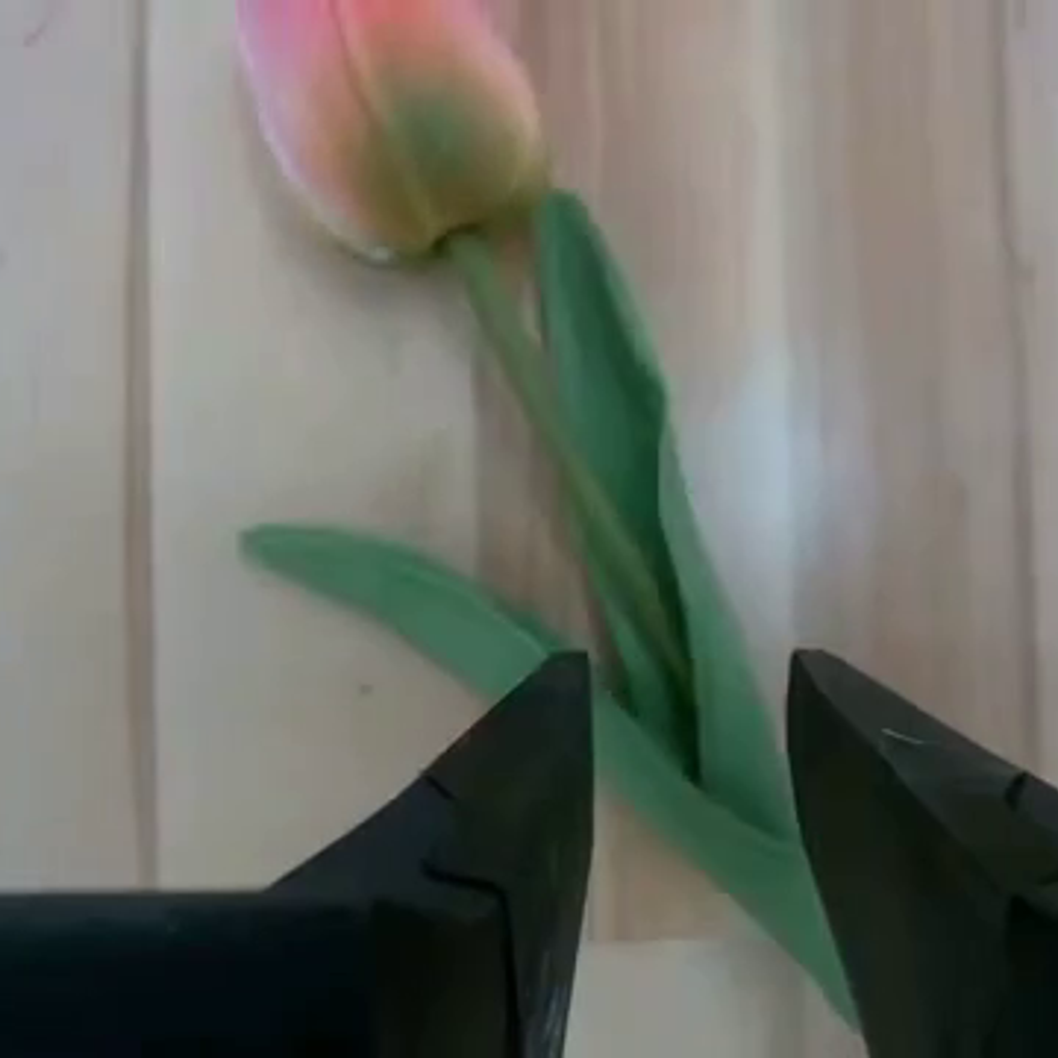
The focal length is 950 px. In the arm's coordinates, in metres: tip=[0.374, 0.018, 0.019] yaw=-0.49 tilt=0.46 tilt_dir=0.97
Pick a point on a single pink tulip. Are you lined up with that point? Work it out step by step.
Single pink tulip: pixel (395, 124)
Where the gripper would land: (672, 684)
Offset right in the image ≈ -0.035 m
Offset up in the image ≈ 0.068 m
Image right, in the arm's axes = (cos(yaw), sin(yaw)) = (cos(-0.49), sin(-0.49)) = (0.882, -0.471)
Image up, in the arm's axes = (-sin(yaw), cos(yaw)) = (0.471, 0.882)
Move = offset right * image right + offset up * image up = -0.035 * (0.882, -0.471) + 0.068 * (0.471, 0.882) = (0.001, 0.076) m
Target = tip + move = (0.374, 0.018) + (0.001, 0.076) = (0.375, 0.094) m
Distance to move = sqrt(0.001^2 + 0.076^2) = 0.076 m
Lined up (within 0.02 m)? 0.076 >= 0.02, so no
